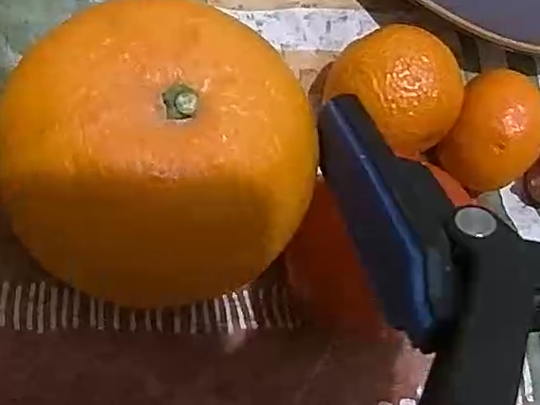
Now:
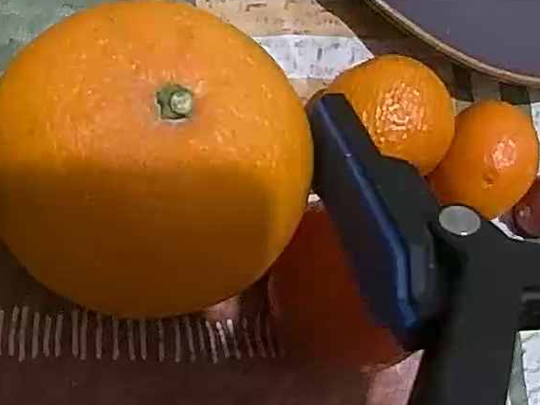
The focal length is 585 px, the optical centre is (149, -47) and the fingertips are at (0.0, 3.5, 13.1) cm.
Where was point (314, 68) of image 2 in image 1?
[324, 40]
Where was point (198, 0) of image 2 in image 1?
out of view
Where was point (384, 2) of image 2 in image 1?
out of view
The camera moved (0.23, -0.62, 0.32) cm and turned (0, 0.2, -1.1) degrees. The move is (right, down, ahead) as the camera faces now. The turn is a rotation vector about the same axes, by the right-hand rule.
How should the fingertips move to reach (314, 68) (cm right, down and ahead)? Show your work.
Match in image 1: (324, 40)
Lens distortion: small
With the camera's turn undone = (324, 40) rotated by (0, -0.2, 1.1) degrees = (320, 43)
Parallax in y = 43 - 68 = -25 px
Pixels from centre = 43 - (-47) = 90 px
Depth = (focal length * move down - pixels from centre * move ahead) / parallax = (585 * (-0.62) - 90 * 0.32) / (-25) = (-362.7 - 28.8) / (-25) = -391.5 / (-25) = 15.7 cm
Right of the camera ~ 4.6 cm
Down from the camera ~ 3.2 cm
Offset = (right, down, depth) - fingertips = (4.6, 3.2, 15.7) - (0.0, 3.5, 13.1) = (4.6, -0.3, 2.6) cm
Between the fingers? no
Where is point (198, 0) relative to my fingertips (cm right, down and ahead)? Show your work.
Match in image 1: out of view, so can't triangulate
Estimated depth ~ 16.2 cm
Right of the camera = (x - centre x) * depth / focal length = (198 - 149) * 16.2 / 585 = 1.4 cm
Down from the camera = (y - centre y) * depth / focal length = (0 - (-47)) * 16.2 / 585 = 1.3 cm
Offset = (right, down, depth) - fingertips = (1.4, 1.3, 16.2) - (0.0, 3.5, 13.1) = (1.4, -2.2, 3.1) cm
Between the fingers? no
